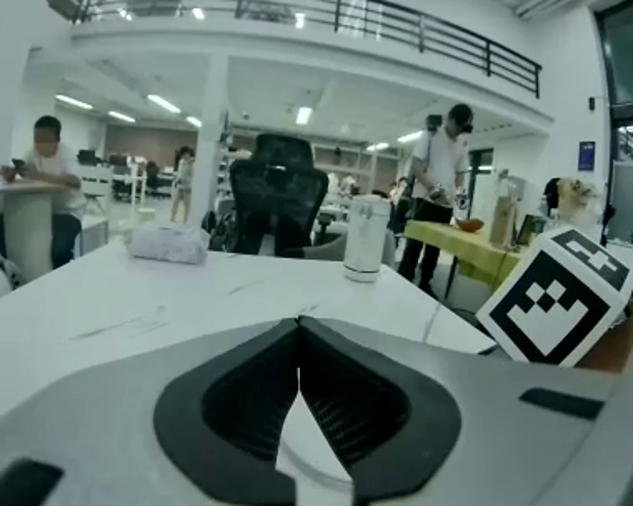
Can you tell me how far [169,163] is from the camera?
5384 millimetres

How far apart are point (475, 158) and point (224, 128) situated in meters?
5.956

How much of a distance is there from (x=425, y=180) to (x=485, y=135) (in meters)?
4.387

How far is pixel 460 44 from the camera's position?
2938 millimetres

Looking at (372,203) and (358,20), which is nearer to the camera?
(372,203)

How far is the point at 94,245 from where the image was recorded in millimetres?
1628

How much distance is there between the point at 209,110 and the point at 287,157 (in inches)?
82.13

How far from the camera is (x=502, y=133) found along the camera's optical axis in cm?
433.1

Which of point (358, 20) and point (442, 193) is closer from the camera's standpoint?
point (442, 193)

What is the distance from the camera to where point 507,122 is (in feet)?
11.699

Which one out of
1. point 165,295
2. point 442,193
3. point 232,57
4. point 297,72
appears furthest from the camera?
point 297,72

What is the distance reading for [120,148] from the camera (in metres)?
5.045

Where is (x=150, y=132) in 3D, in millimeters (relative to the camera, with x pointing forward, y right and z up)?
(5058, -4217, 2922)

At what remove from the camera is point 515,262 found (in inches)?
44.18

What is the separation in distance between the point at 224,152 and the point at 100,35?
2.618m

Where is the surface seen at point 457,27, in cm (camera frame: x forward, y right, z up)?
(277.5, 241.7, 343.7)

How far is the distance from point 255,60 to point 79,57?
8.989 ft

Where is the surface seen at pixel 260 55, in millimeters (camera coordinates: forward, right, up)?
(2429, -656, 2408)

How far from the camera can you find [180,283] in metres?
0.420

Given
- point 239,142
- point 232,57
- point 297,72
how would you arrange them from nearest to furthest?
1. point 232,57
2. point 297,72
3. point 239,142

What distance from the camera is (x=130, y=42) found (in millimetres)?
2049

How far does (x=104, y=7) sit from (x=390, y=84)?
4.754 m

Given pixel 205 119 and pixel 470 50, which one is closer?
pixel 205 119
